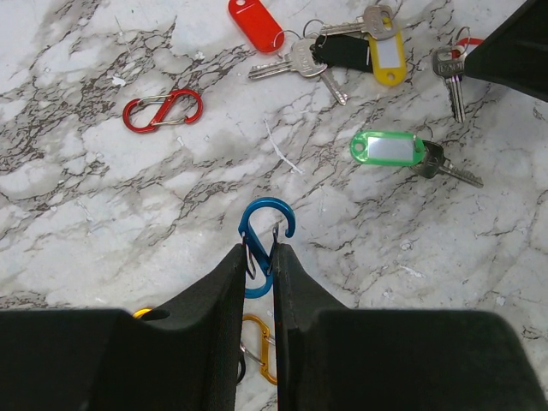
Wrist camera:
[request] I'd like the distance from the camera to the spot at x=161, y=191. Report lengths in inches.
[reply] Somewhere near 8.4in.
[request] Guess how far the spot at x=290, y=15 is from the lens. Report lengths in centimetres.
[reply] Close to 22.7cm.
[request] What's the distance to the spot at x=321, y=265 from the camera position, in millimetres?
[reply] It's 216mm away.
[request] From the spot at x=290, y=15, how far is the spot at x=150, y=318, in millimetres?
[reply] Best guess: 224mm.
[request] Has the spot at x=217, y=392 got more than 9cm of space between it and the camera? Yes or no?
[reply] no
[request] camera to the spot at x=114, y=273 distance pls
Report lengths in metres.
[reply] 0.209m or so.
